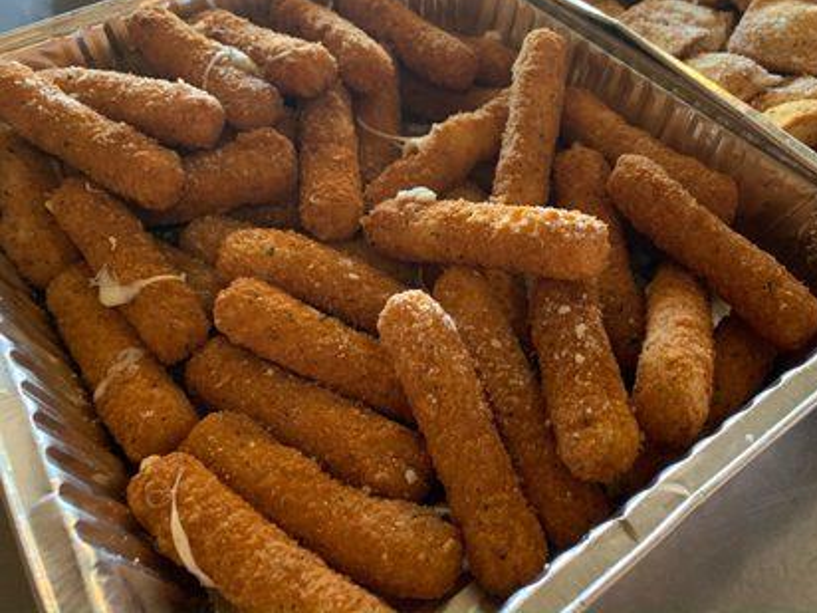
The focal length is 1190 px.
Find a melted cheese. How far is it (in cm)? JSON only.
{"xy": [185, 540], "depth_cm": 31.7}
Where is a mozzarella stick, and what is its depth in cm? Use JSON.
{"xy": [463, 443], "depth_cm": 33.8}
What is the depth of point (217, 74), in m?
0.437
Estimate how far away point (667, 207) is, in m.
0.409
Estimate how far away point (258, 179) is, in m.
0.422
